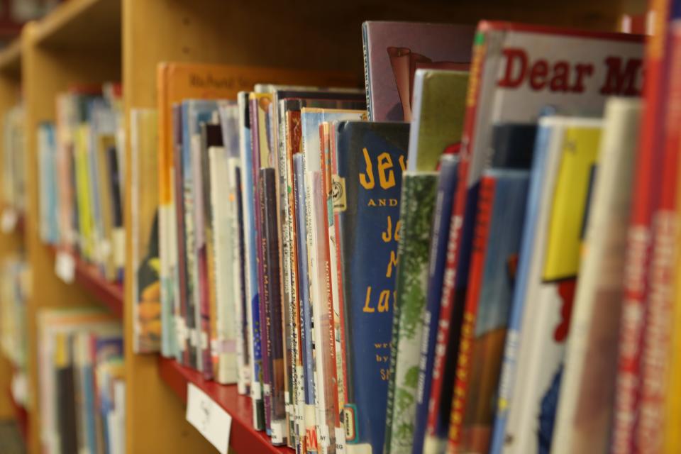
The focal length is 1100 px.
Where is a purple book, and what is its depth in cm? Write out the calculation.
Position in the image: (406, 59)
Endpoints: (367, 90), (472, 26)
Size in the image = sqrt((472 - 367)^2 + (90 - 26)^2) = 123 px
Actual size ≈ 9.6 cm
Depth = focal length * actual size / size in the image = 1100 * 9.6 / 123 = 85.9 cm
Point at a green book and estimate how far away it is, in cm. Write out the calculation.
Position in the image: (436, 116)
Endpoints: (424, 170), (447, 70)
Size in the image = sqrt((447 - 424)^2 + (170 - 70)^2) = 103 px
Actual size ≈ 6.9 cm
Depth = focal length * actual size / size in the image = 1100 * 6.9 / 103 = 73.7 cm
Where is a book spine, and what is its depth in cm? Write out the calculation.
Position in the image: (258, 248)
Endpoints: (255, 98), (269, 433)
Size in the image = sqrt((269 - 255)^2 + (433 - 98)^2) = 335 px
Actual size ≈ 27.8 cm
Depth = focal length * actual size / size in the image = 1100 * 27.8 / 335 = 91.3 cm
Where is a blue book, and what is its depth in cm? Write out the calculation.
Position in the image: (252, 259)
Endpoints: (243, 91), (257, 429)
Size in the image = sqrt((257 - 243)^2 + (429 - 91)^2) = 338 px
Actual size ≈ 28.6 cm
Depth = focal length * actual size / size in the image = 1100 * 28.6 / 338 = 93.1 cm
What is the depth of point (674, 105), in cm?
59.2
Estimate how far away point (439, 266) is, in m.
0.70
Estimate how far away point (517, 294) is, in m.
0.66
